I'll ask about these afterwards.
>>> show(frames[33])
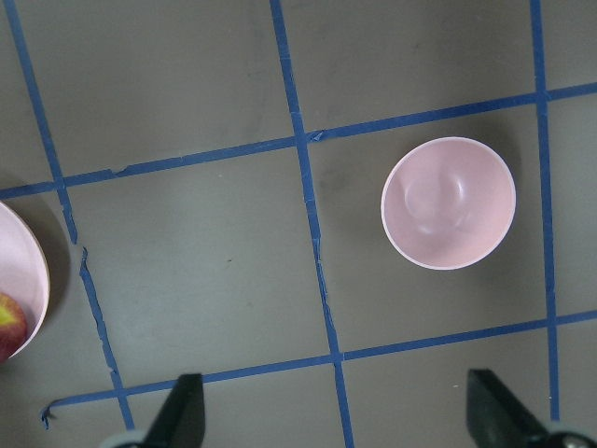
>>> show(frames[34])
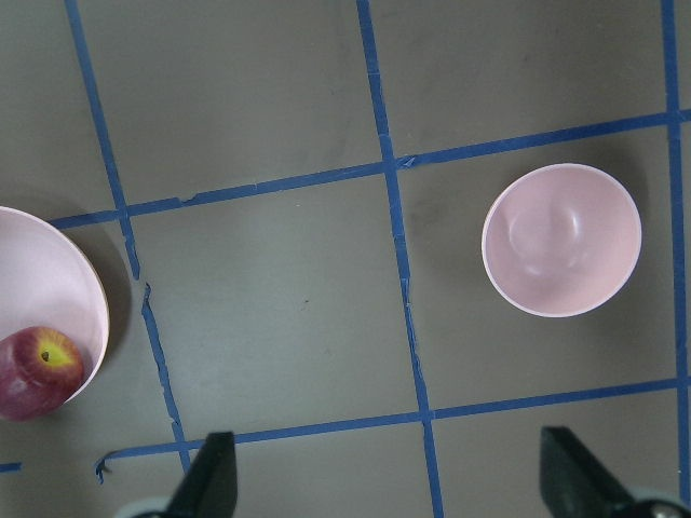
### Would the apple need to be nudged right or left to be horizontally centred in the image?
right

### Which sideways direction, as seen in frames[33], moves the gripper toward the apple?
left

